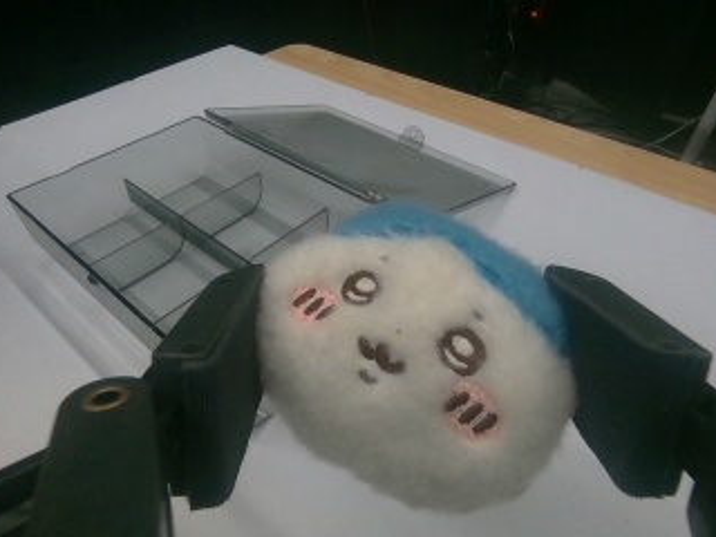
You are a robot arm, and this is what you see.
1. Between point (3, 430) and point (251, 242), what's the distance, in inches? Tell me briefly.
The direct distance between point (3, 430) and point (251, 242) works out to 6.1 inches.
2. Estimate, in the real 3D scene, the distance from point (180, 151) to point (649, 133). (in inches) Tell me briefly.
The Euclidean distance from point (180, 151) to point (649, 133) measures 72.8 inches.
3. Find which of point (218, 470) and point (180, 151) lies farther from the camera. Tell me briefly.
Checking point (218, 470) against point (180, 151), the farther from the camera turns out to be point (180, 151).
4. How far does point (3, 430) lie from the point of view of this shot, in inches? Tell me briefly.
In this image, the depth of point (3, 430) is roughly 8.1 inches.
5. Distance of point (354, 39) relative to point (218, 470), in inches? Tell me briefly.
Going straight from point (218, 470) to point (354, 39) covers 61.7 inches.
6. hey which is further back, point (649, 133) or point (354, 39)
Tell me briefly.
Of point (649, 133) and point (354, 39), the one sitting further away is point (649, 133).
7. What depth does the camera see point (251, 242) at, in inches? Tell me briefly.
From the lens, point (251, 242) is about 11.8 inches away.
8. Quick one: depth of point (672, 101), in inches? Tell me briefly.
Measured from the camera, point (672, 101) is 63.9 inches away.
